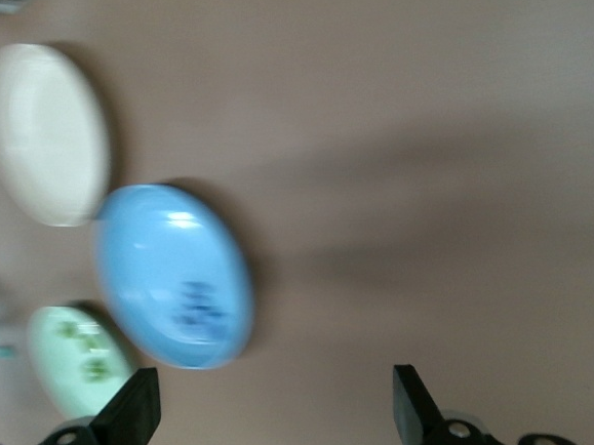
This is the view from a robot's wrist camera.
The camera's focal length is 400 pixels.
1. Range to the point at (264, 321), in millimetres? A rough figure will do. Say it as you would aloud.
Three hundred eighty millimetres.
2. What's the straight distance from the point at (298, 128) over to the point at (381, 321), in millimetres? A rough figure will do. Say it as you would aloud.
One hundred sixty-eight millimetres.
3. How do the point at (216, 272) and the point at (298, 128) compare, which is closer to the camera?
The point at (298, 128).
